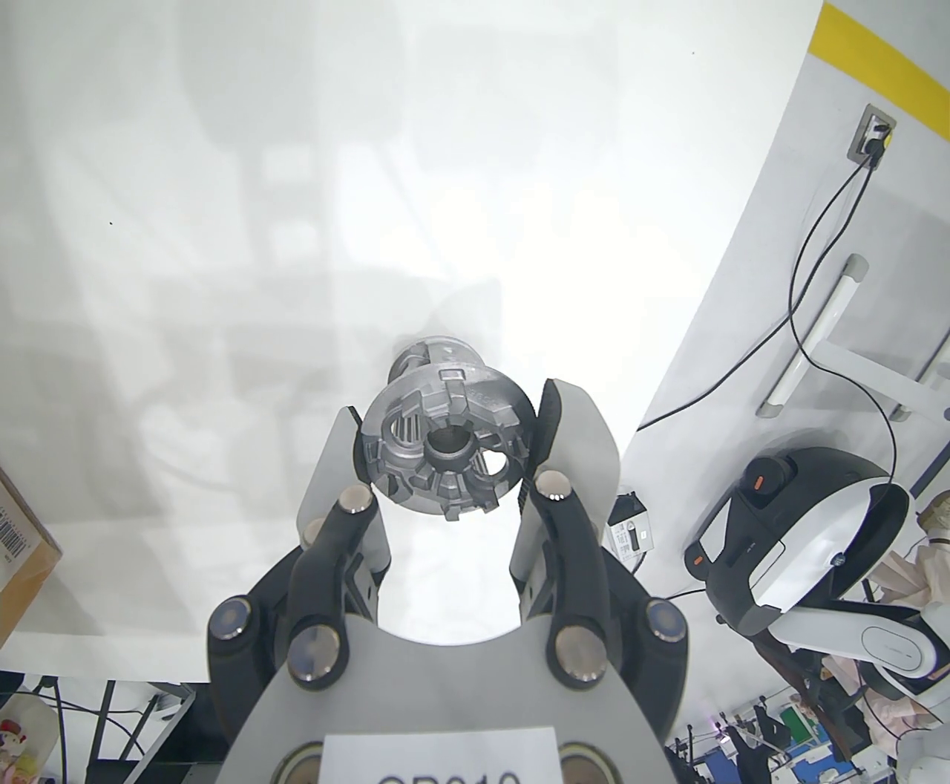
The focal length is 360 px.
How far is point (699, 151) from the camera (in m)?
0.142
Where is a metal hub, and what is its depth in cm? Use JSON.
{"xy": [447, 417], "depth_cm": 10.2}
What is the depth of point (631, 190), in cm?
14.5
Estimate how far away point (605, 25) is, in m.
0.114
